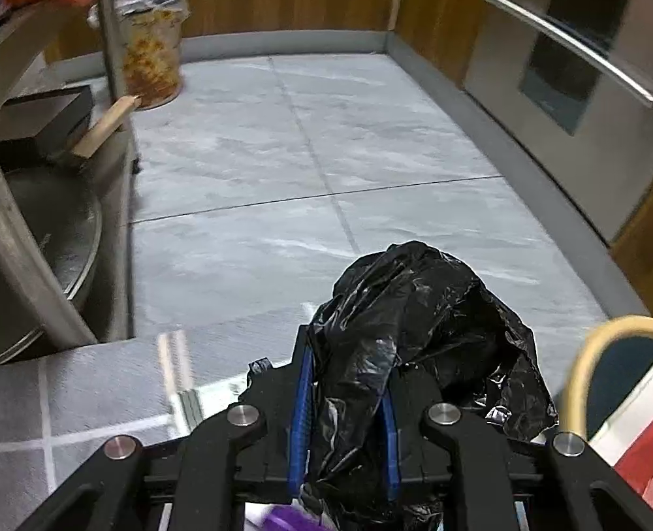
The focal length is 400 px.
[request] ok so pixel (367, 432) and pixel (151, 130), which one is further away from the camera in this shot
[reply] Pixel (151, 130)
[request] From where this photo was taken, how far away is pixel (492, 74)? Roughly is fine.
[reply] 85 centimetres
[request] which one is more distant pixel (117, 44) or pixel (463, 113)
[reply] Pixel (463, 113)
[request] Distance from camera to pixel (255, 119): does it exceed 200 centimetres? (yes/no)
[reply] No
